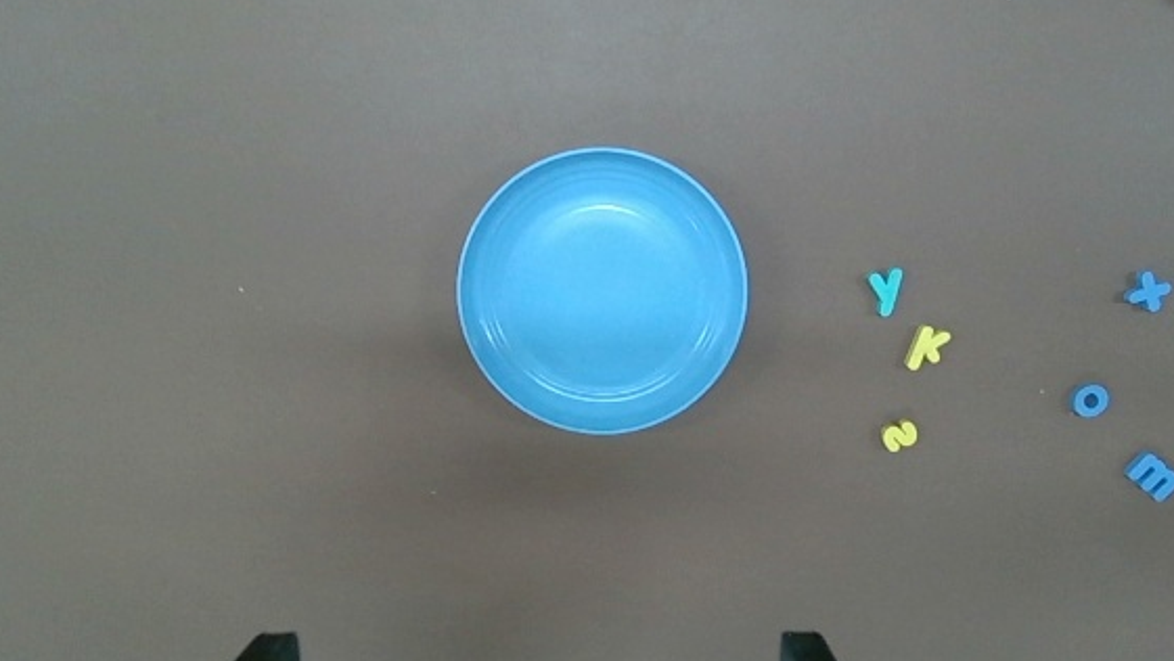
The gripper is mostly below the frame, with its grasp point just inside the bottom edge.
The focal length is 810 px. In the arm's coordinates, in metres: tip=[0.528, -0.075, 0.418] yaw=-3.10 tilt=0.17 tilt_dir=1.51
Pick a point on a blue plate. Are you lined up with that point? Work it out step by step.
Blue plate: pixel (603, 266)
Where the gripper would land: (589, 281)
Error right in the picture: about 0.010 m
Error up in the picture: about 0.011 m
Picture right, in the arm's axes = (cos(yaw), sin(yaw)) = (cos(-3.10), sin(-3.10)) = (-0.999, -0.042)
Picture up, in the arm's axes = (-sin(yaw), cos(yaw)) = (0.042, -0.999)
Move = error right * picture right + error up * picture up = 0.010 * (-0.999, -0.042) + 0.011 * (0.042, -0.999) = (-0.010, -0.011) m
New position = tip + move = (0.528, -0.075) + (-0.010, -0.011) = (0.518, -0.086) m
Distance to move = sqrt((-0.010)^2 + (-0.011)^2) = 0.015 m
Lined up (within 0.02 m)? 0.015 < 0.02, so yes
